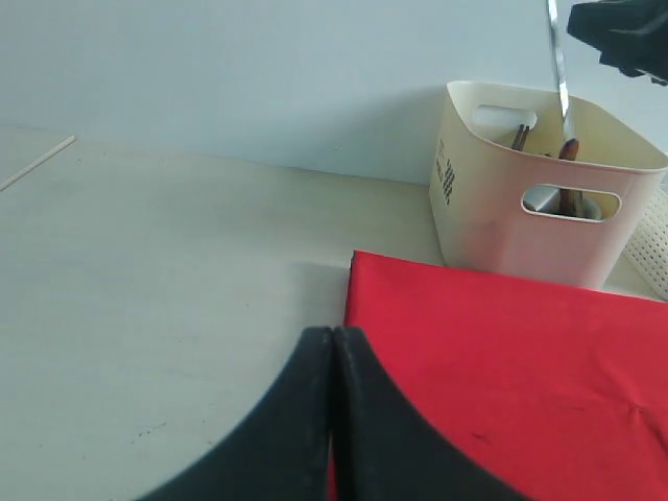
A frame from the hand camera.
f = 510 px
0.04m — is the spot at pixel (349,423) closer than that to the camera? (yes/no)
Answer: no
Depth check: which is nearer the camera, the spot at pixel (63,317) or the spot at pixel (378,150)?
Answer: spot at pixel (63,317)
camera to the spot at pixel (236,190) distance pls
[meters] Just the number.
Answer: 0.62
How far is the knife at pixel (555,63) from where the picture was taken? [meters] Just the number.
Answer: 0.58
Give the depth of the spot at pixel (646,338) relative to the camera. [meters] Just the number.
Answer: 0.43
